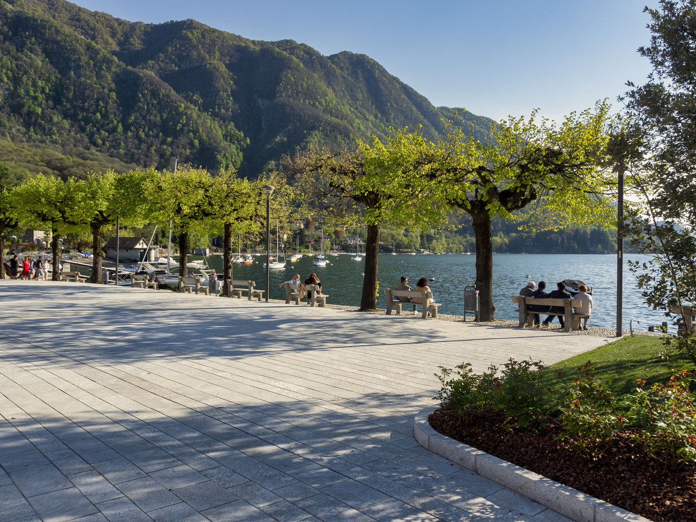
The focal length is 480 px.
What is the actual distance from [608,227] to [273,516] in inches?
535

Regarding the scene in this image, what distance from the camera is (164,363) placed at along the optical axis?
24.7 ft

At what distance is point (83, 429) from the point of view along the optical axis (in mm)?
4630

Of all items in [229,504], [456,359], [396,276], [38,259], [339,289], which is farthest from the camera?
[396,276]

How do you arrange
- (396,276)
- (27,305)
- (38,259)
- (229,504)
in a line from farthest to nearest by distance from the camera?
(396,276), (38,259), (27,305), (229,504)

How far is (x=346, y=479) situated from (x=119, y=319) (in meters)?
10.7

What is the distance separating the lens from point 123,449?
415 cm

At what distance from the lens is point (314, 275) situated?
17786 mm

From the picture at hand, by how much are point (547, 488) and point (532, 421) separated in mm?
935

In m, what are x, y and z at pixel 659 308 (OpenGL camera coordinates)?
(3.85, -0.59, -5.99)

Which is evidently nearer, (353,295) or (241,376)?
(241,376)

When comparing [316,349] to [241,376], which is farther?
[316,349]

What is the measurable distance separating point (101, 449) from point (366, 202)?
13932 millimetres

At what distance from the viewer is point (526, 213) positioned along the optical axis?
15023mm

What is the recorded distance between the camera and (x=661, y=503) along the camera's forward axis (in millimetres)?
2990

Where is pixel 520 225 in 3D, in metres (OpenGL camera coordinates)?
(5.53, 1.12, -15.38)

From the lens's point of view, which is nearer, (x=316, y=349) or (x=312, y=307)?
(x=316, y=349)

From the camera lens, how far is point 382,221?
16004 millimetres

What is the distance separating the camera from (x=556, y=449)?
12.3 ft

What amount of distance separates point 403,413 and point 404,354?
3.32m

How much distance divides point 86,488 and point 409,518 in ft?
7.66

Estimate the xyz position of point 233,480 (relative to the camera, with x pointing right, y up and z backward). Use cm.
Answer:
(-88, -168, -362)

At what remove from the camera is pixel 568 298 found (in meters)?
12.1
